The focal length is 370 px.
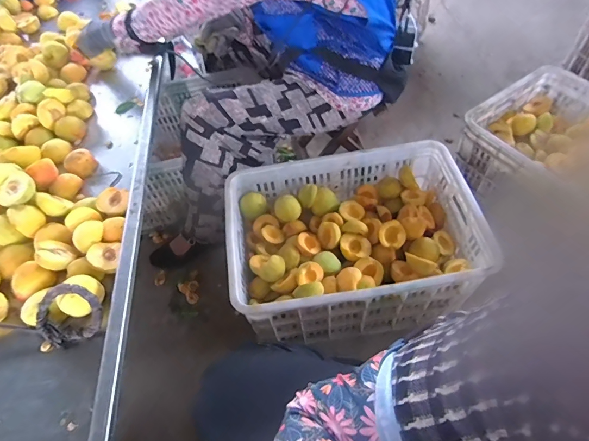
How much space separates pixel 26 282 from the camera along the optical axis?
1.915 feet

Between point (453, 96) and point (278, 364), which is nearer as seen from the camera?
point (278, 364)

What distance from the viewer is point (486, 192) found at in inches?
39.47

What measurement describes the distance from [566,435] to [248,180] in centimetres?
78.6

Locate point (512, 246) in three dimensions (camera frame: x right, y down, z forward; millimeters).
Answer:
(620, 74, 1040)

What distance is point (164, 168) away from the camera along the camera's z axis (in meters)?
0.940

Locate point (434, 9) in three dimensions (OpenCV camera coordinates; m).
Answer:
(0.697, -1.048, 1.812)

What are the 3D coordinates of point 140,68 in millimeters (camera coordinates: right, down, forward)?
(-397, -393, 943)

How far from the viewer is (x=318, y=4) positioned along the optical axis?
73.4cm

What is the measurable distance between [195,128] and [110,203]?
0.848 feet

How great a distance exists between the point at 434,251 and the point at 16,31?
4.334ft

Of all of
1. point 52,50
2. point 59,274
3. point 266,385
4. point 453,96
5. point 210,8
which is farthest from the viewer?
point 453,96

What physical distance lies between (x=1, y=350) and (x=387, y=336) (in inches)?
31.11

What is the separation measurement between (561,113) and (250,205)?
0.927 m

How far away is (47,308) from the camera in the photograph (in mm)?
541

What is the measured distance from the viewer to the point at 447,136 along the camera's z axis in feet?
4.483

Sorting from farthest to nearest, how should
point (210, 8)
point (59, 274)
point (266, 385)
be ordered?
point (210, 8)
point (59, 274)
point (266, 385)

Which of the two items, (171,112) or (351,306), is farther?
(171,112)

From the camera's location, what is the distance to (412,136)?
1311 mm

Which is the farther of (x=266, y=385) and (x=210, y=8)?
(x=210, y=8)

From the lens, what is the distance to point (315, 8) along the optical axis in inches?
29.29

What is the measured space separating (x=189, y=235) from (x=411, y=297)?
606 mm

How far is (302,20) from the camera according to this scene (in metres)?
0.775
